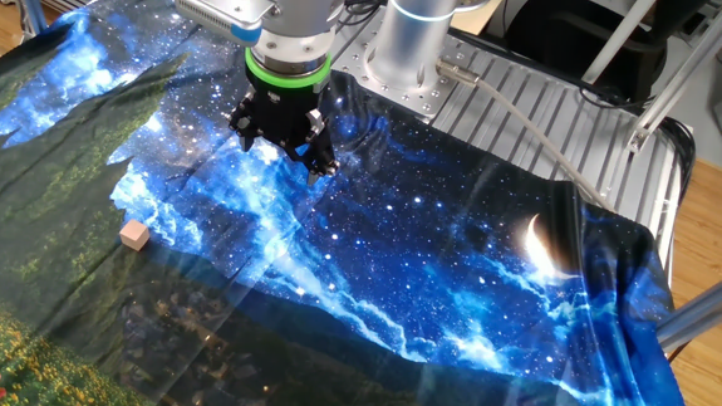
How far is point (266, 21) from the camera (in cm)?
51.5
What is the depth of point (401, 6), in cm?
102.2
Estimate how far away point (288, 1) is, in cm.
49.1
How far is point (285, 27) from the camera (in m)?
0.51
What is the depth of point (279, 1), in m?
0.49
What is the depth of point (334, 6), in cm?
51.7
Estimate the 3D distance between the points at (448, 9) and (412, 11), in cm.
6.5
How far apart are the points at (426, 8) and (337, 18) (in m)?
0.52
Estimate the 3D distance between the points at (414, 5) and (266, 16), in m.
0.56
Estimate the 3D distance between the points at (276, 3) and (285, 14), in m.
0.01
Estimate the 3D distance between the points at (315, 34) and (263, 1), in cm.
5.7
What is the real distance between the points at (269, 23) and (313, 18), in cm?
4.0
